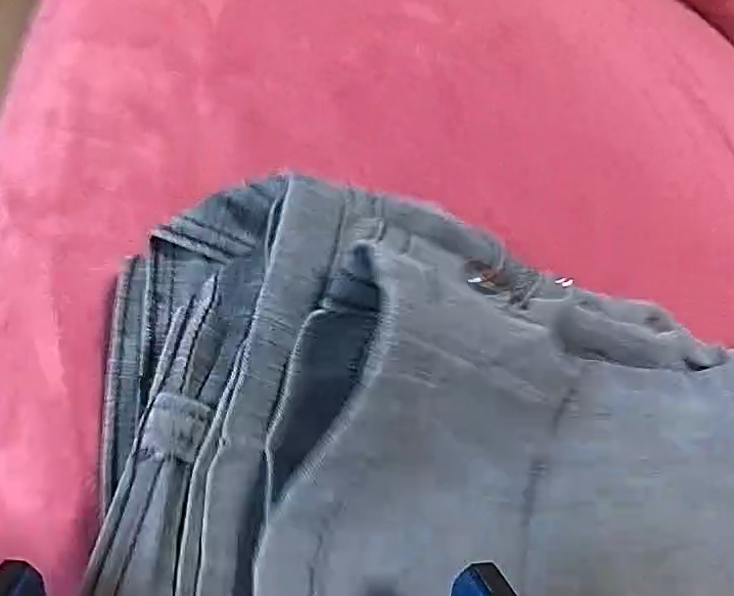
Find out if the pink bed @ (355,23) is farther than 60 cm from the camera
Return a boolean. false
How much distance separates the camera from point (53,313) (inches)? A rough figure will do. 7 in
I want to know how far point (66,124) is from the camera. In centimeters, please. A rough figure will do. 22 cm
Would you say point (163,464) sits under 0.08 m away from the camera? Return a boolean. false
